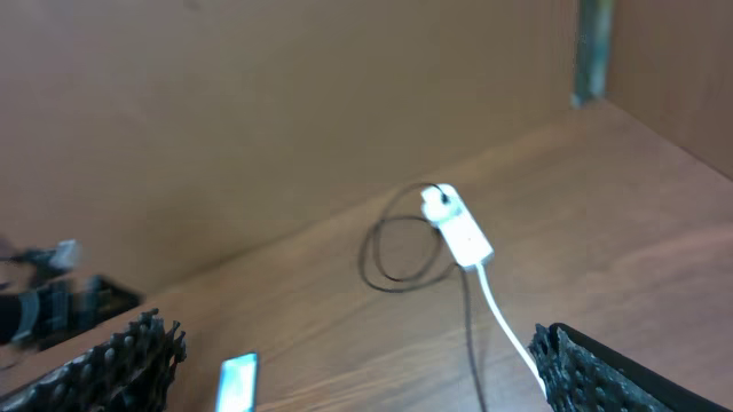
Is the spot at column 674, row 232 more remote from the camera than the spot at column 48, row 195? (yes/no)
No

The spot at column 96, row 117 — depth? I need it in centimeters.
Approx. 63.8cm

Need depth of the spot at column 204, row 101 from the camera. I need it in centimeters.
Approx. 65.7cm

Depth of the spot at column 171, row 113 from the viewer? I need it in centimeters.
Approx. 65.9cm

In three-dimensional space, how far apart are the spot at column 171, row 113 and the spot at column 674, row 232? I need it in centimeters.
Approx. 86.8cm

Range to the spot at column 612, row 389? I need it in centimeters.
Approx. 7.0cm

Depth estimate for the spot at column 629, row 260, please. I need it in centimeters.
Approx. 58.8cm

